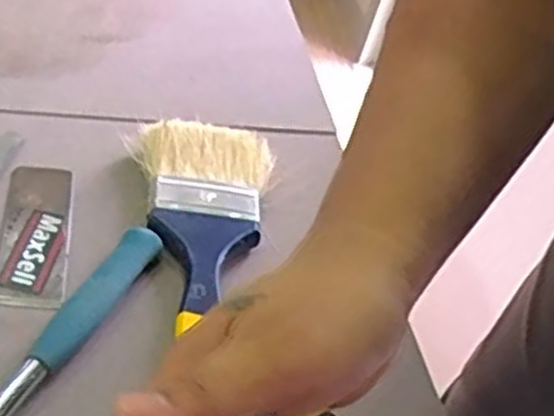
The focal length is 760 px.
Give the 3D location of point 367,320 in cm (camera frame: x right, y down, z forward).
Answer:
(3.0, 3.9, 27.8)

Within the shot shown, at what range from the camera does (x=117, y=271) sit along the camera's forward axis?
0.436 metres

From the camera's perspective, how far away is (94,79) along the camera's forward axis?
61.9 centimetres

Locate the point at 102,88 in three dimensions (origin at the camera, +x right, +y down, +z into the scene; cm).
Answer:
(-13.9, -9.7, 61.1)

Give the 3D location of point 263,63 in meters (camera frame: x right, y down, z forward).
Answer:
(-0.016, -0.124, 0.696)

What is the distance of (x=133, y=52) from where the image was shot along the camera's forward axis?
663 mm

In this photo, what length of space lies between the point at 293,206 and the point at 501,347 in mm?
208

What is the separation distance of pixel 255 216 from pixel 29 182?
15.4cm

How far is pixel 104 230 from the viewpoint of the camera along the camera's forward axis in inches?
18.81

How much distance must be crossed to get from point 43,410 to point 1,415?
0.029 metres

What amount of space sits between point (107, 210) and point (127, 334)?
104 mm

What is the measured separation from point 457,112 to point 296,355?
0.129 meters

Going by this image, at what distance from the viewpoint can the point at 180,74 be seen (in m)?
0.655

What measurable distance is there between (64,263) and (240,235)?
11.2cm

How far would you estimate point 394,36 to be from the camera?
368mm

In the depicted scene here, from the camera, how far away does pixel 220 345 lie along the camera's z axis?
0.261m

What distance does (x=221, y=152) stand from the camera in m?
0.538

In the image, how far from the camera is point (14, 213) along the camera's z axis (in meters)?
0.473
